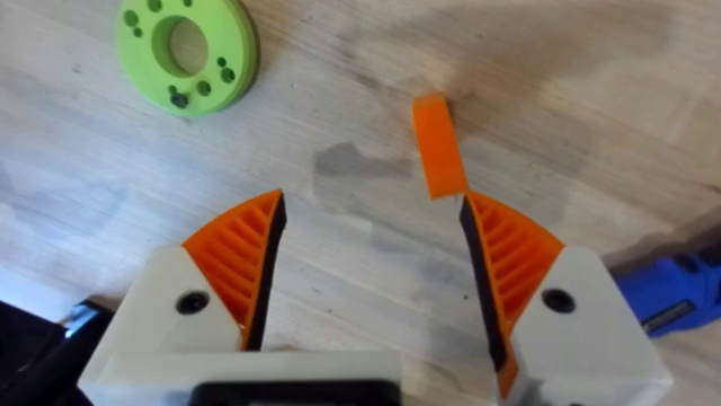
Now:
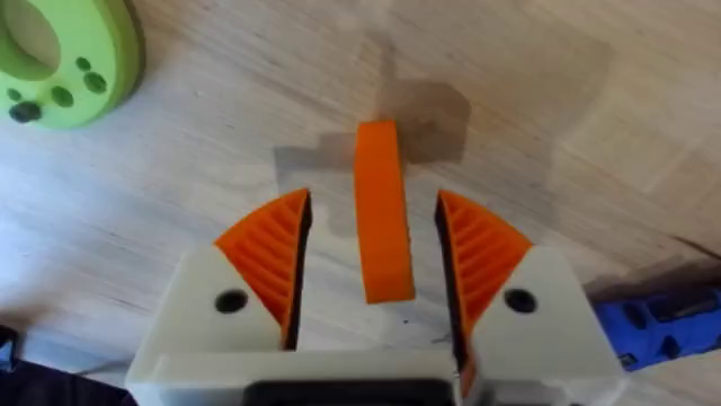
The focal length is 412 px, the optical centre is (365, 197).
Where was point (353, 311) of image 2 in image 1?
[416, 286]
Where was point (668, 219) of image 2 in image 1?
[699, 168]
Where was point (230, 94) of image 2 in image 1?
[317, 83]
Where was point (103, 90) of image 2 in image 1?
[232, 80]
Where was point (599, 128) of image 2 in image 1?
[613, 85]
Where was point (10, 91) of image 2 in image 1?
[170, 87]
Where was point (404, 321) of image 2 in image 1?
[464, 297]
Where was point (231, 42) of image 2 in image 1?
[319, 43]
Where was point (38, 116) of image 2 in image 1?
[186, 103]
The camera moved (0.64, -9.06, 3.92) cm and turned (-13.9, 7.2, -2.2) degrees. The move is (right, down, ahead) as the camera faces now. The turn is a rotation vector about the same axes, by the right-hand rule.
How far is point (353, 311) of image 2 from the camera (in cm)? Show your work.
In image 1: (416, 286)
Lens distortion: small
With the camera's turn undone = (416, 286) rotated by (13.9, -7.2, 2.2) degrees = (362, 185)
Disparity in y = 185 - 311 = -126 px
Pixels from centre = 185 - 197 = -12 px
Depth = (focal length · move down - pixels from centre · move ahead) / disparity = (412 · (-9.06) - (-12) · 3.92) / (-126) = (-3732.72 - (-47.04)) / (-126) = -3685.68 / (-126) = 29.3 cm
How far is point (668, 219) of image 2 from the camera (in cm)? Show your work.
In image 1: (699, 168)
Lens distortion: small
With the camera's turn undone = (699, 168) rotated by (13.9, -7.2, 2.2) degrees = (635, 83)
Disparity in y = 83 - 219 = -136 px
Pixels from centre = 83 - 197 = -114 px
Depth = (focal length · move down - pixels from centre · move ahead) / disparity = (412 · (-9.06) - (-114) · 3.92) / (-136) = (-3732.72 - (-446.88)) / (-136) = -3285.84 / (-136) = 24.2 cm
